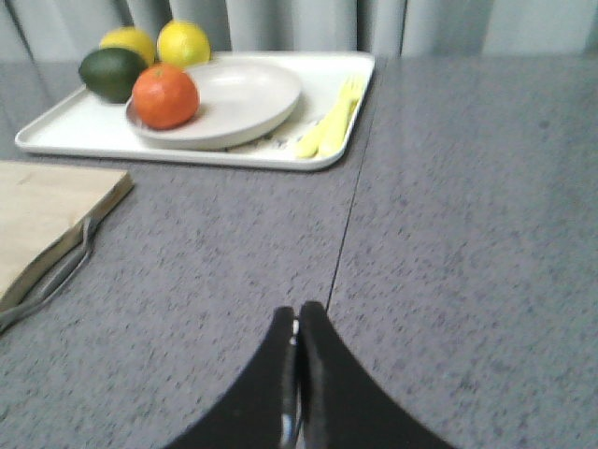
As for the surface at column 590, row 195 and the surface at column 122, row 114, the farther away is the surface at column 122, row 114.
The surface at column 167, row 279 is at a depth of 33.7 cm.
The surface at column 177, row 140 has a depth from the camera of 45.9 cm.
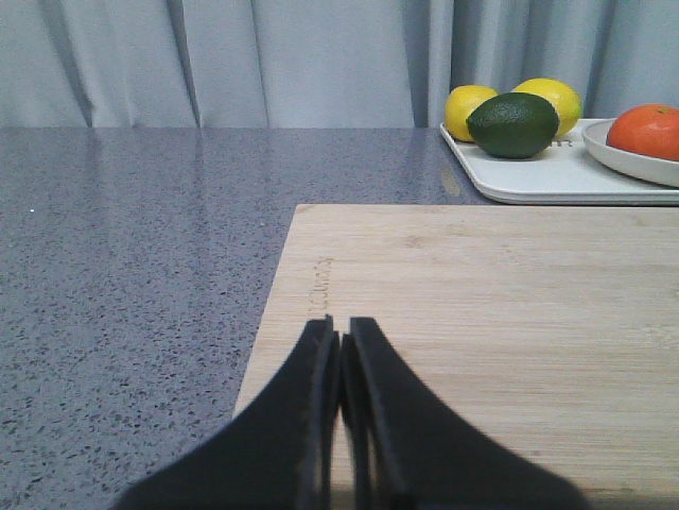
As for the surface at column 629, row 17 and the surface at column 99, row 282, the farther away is the surface at column 629, row 17.
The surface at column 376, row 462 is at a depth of 7.5 cm.
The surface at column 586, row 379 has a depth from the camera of 21.4 cm.
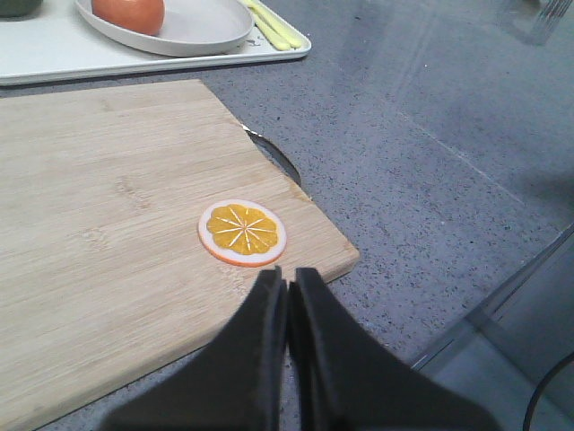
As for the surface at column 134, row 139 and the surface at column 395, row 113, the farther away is the surface at column 395, row 113.
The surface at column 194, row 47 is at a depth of 45.4 cm.
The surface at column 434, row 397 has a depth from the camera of 6.4 cm.
